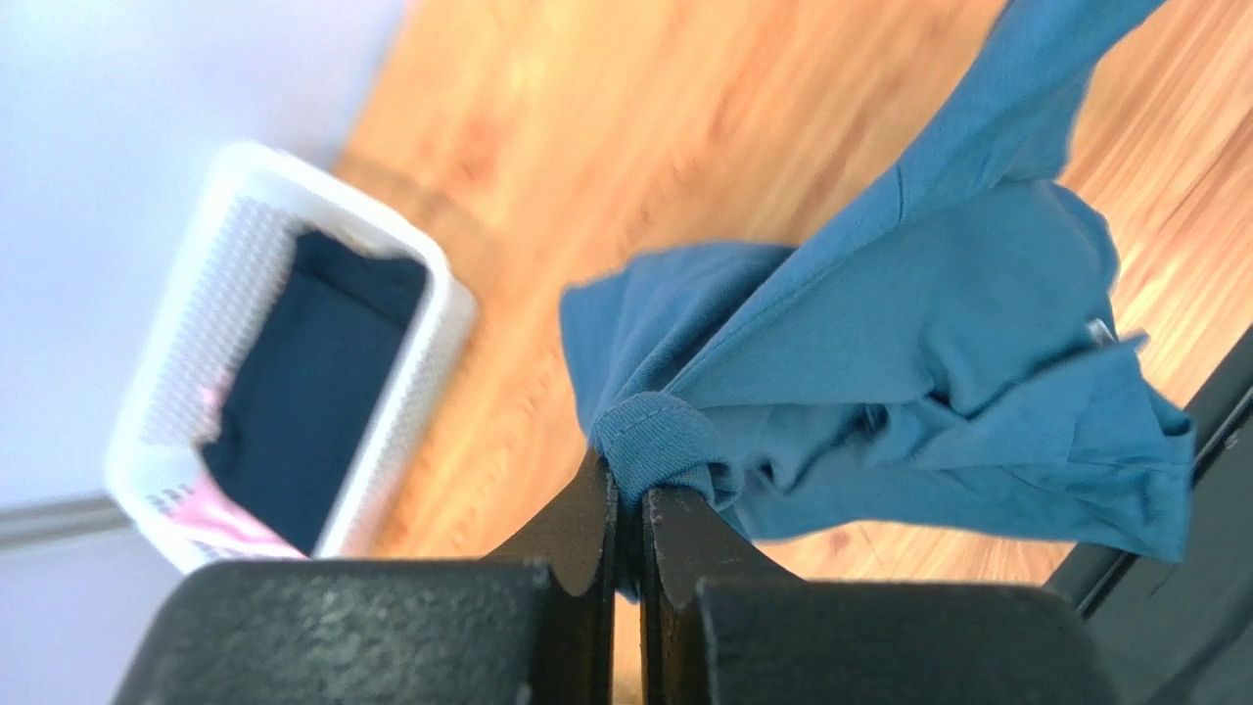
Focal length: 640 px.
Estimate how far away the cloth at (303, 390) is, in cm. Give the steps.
Physical size ≈ 25.4 cm
Endpoints: (250, 513), (362, 257)
Apparent size = √((362 − 250)² + (513 − 257)²) = 279 px
Distance from the camera = focal length × physical size ÷ apparent size = 640 × 25.4 ÷ 279 = 58.3 cm
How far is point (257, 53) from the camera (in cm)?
53.2
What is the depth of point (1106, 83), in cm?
40.7
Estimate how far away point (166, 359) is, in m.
0.570
